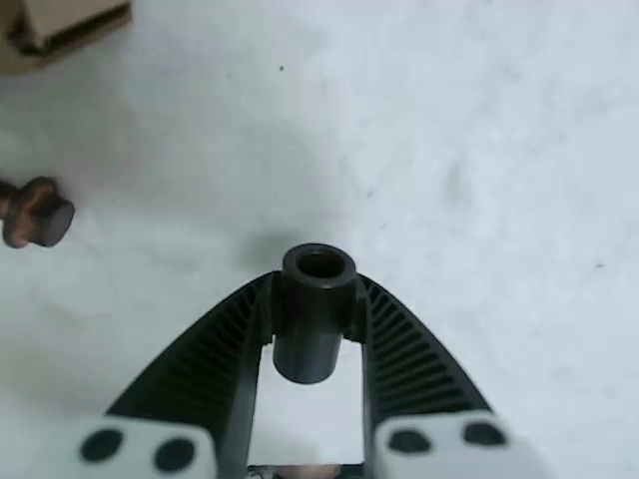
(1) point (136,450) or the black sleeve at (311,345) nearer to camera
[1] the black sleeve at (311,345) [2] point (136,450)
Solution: [2]
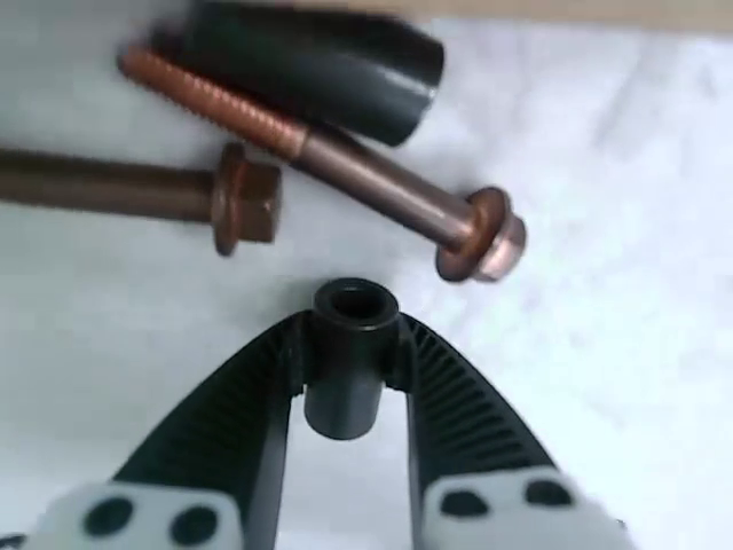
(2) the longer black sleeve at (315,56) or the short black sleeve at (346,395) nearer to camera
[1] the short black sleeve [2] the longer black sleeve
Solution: [2]
